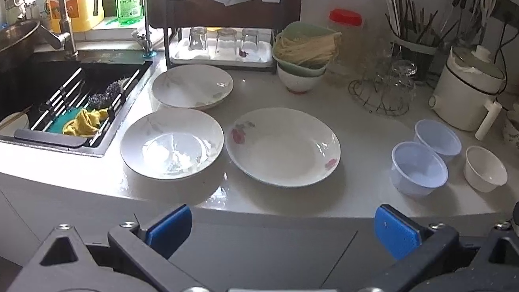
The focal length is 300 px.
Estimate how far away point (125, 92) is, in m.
0.678
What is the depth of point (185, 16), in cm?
69.7
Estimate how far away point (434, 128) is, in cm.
63.3
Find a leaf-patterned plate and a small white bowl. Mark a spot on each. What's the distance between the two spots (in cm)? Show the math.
Leaf-patterned plate: at (287, 148), depth ≈ 55.9 cm
Small white bowl: at (489, 171), depth ≈ 57.0 cm
Gap in the image plane ≈ 47.7 cm
Depth gap = 57.0 - 55.9 = 1.1 cm
Total distance = sqrt(gap in the image plane^2 + depth gap^2) = sqrt(47.7^2 + 1.1^2) = 47.7 cm
